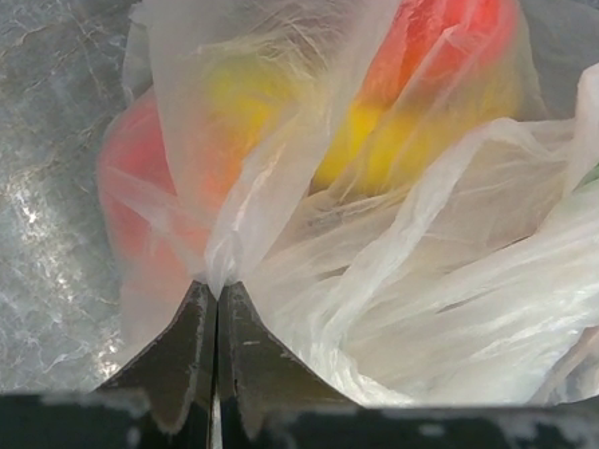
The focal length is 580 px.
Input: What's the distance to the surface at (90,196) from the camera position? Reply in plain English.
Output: That's 11.0in.
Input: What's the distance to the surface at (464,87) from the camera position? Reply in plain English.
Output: That's 8.1in.
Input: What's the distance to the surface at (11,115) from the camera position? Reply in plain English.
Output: That's 10.3in.
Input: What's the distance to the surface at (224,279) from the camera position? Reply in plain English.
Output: That's 5.5in.
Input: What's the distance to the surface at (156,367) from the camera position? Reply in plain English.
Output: That's 3.4in.
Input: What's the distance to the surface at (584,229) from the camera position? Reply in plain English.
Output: That's 6.7in.
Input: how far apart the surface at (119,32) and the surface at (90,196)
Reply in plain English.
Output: 3.2in or so.
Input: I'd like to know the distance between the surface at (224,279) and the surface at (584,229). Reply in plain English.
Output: They're about 4.0in apart.
